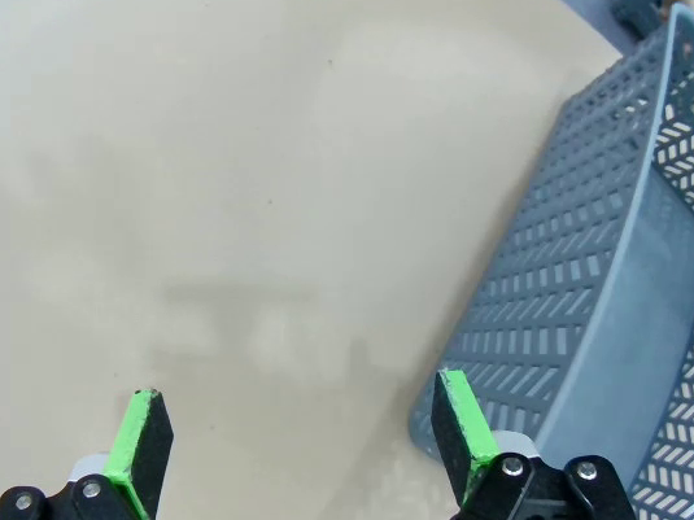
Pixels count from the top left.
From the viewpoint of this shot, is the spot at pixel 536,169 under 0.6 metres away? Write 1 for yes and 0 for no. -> 1
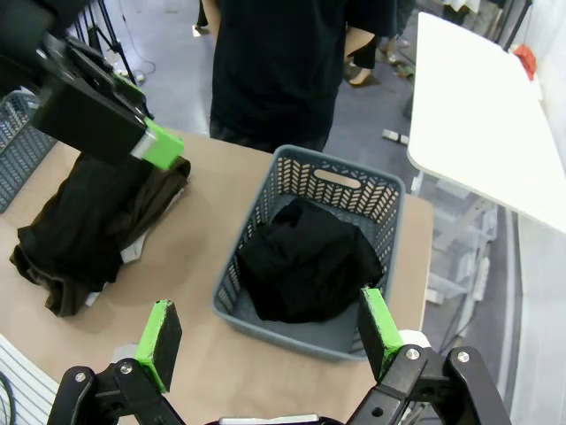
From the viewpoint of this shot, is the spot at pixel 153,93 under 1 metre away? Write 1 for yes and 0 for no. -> 0
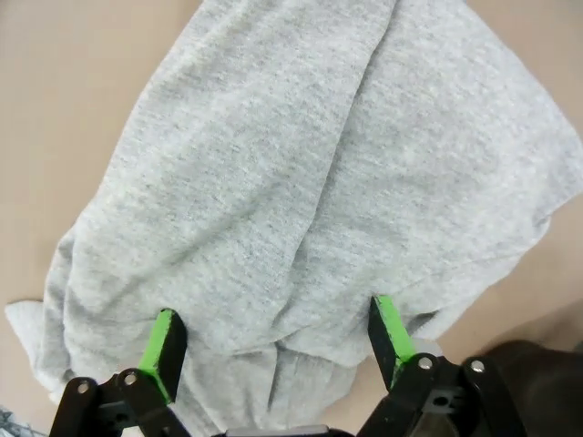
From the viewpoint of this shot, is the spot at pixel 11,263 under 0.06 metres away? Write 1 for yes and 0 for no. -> 0
